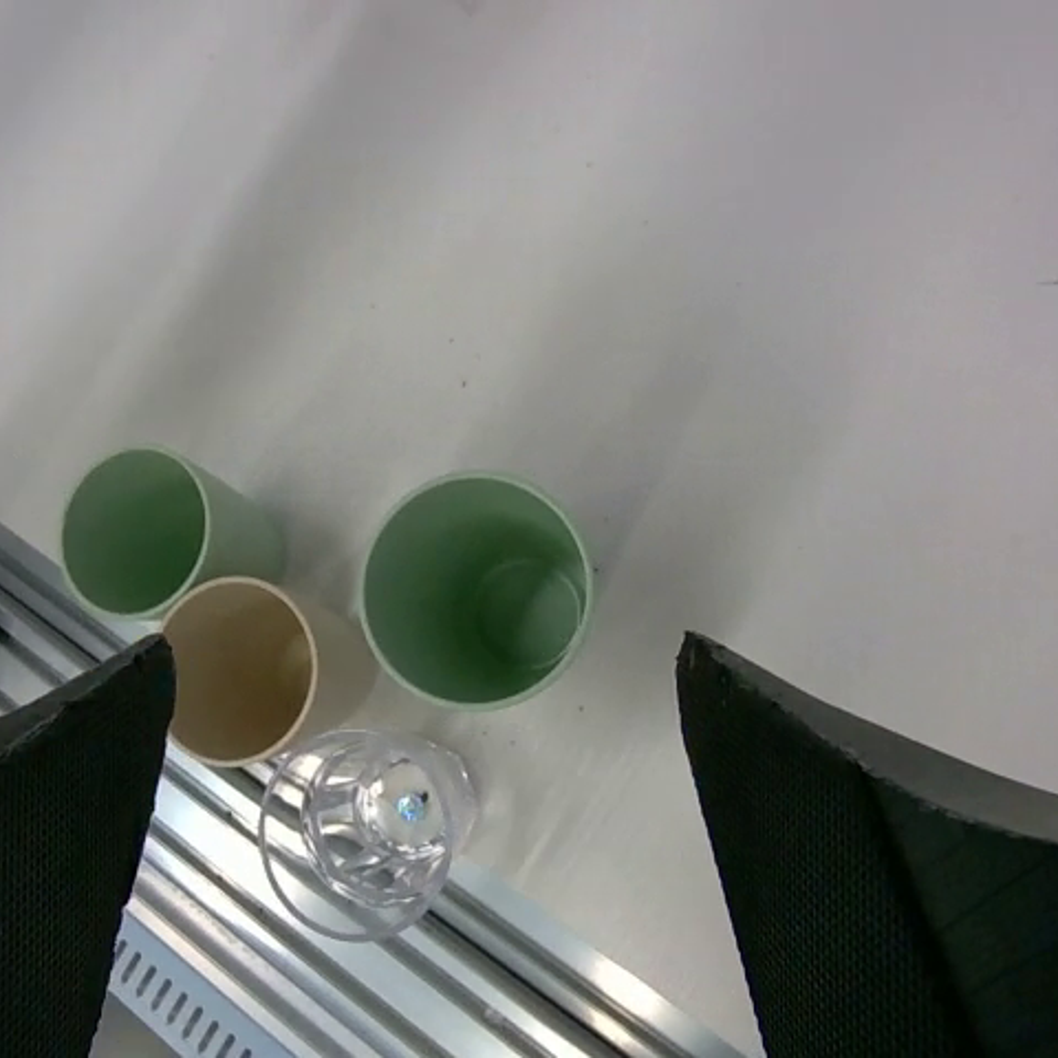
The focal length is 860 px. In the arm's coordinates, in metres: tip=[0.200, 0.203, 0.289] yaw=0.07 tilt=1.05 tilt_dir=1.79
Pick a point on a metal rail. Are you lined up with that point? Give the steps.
Metal rail: at (613, 1015)
Going straight down, the gripper lands at: (576, 668)
Error right in the picture ≈ 0.011 m
Error up in the picture ≈ -0.159 m
Picture right, in the arm's axes = (cos(yaw), sin(yaw)) = (cos(0.07), sin(0.07)) = (0.998, 0.070)
Picture up, in the arm's axes = (-sin(yaw), cos(yaw)) = (-0.070, 0.998)
Move = error right · picture right + error up · picture up = 0.011 · (0.998, 0.070) + (-0.159) · (-0.070, 0.998) = (0.022, -0.158) m
Goal = tip + move = (0.200, 0.203) + (0.022, -0.158) = (0.222, 0.045) m
Distance to move = √(0.022² + (-0.158)²) = 0.160 m
Lined up (within 0.02 m)? 0.160 ≥ 0.02, so no
